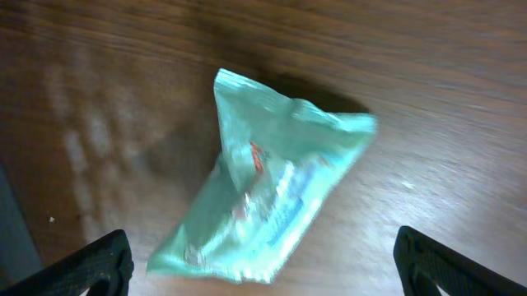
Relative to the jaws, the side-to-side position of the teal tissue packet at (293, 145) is 1.4cm to the right.
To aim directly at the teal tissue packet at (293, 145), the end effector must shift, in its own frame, up.
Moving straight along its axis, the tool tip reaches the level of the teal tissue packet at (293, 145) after 3.9cm.
